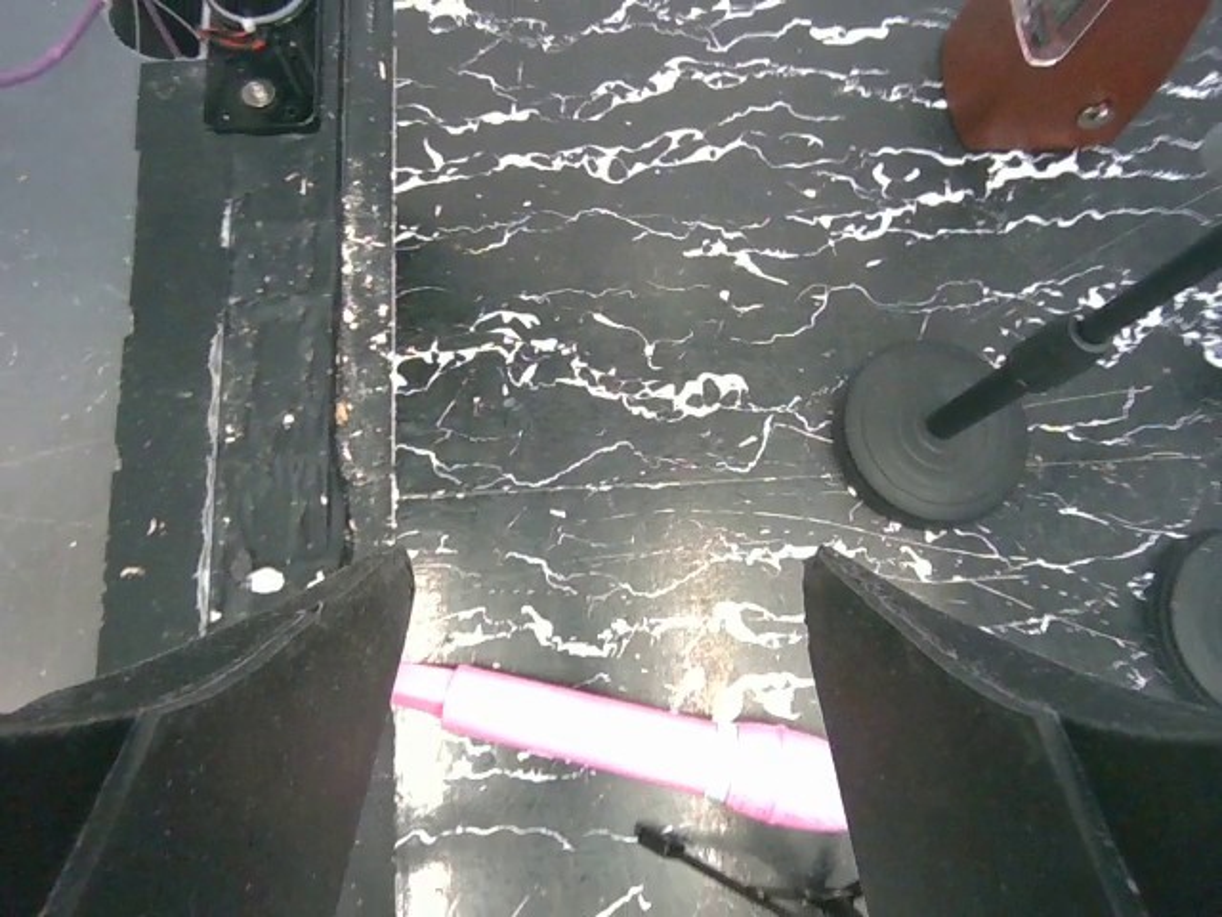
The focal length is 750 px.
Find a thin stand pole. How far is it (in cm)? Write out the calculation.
Pixel: (1066, 344)
Edge pixels: (1069, 318), (1094, 361)
Apparent size = √((1094 - 1069)² + (361 - 318)²) = 50 px
Real size ≈ 1.9 cm
Depth = focal length · real size / apparent size = 750 · 1.9 / 50 = 28.5 cm
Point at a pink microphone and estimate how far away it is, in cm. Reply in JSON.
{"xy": [770, 772], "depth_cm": 34.6}
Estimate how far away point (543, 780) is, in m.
0.380
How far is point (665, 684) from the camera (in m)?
0.393
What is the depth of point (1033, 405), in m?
0.438
